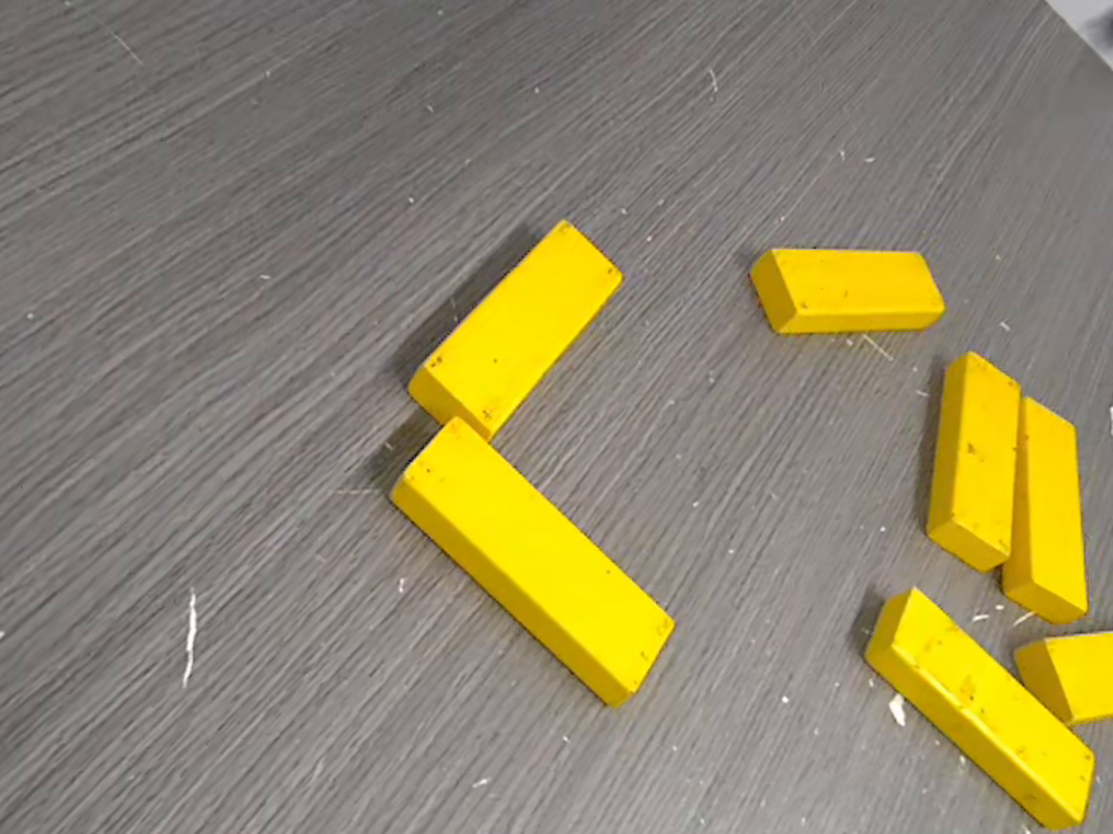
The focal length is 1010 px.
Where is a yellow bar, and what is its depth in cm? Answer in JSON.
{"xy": [976, 453], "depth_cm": 40.2}
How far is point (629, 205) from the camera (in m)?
0.39
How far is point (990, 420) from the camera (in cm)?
41.6
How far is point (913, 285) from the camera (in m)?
0.43
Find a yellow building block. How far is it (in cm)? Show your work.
Location: (926, 653)
Edge pixels: (881, 614), (1088, 806)
Apparent size = √((1088 − 881)² + (806 − 614)²) = 282 px
Real size ≈ 9.6 cm
Distance from the camera = focal length × real size ÷ apparent size = 1010 × 9.6 ÷ 282 = 34.4 cm
